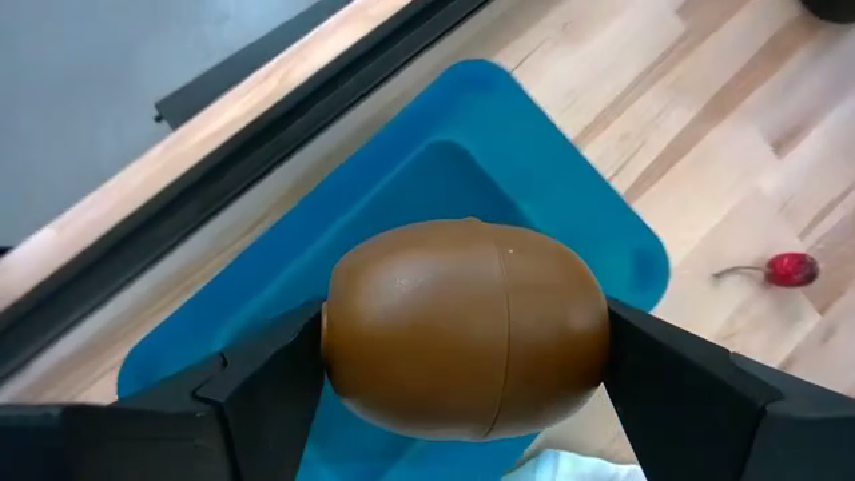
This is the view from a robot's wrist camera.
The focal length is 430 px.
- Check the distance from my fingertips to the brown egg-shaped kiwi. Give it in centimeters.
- About 2.9 cm.
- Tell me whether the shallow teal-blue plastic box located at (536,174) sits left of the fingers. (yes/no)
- No.
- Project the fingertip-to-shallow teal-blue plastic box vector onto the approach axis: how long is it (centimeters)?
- About 10.7 cm.
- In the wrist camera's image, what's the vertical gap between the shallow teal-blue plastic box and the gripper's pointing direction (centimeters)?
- 1.7 cm up.
